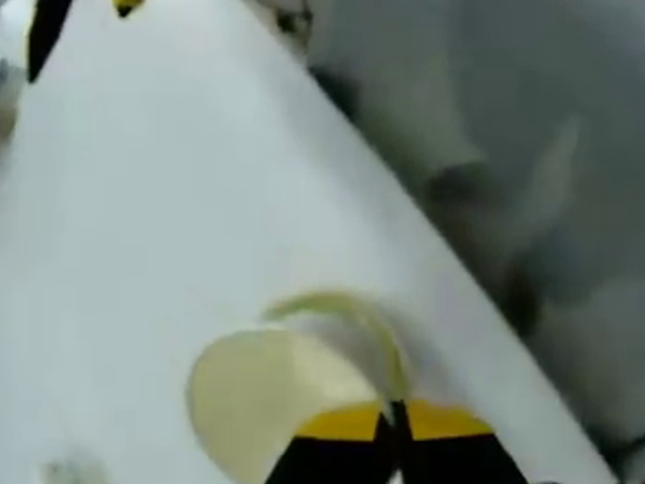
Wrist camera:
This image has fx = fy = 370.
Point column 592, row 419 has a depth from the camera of 184 mm.
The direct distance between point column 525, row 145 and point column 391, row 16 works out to 116 mm.
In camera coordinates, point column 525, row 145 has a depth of 179 mm.
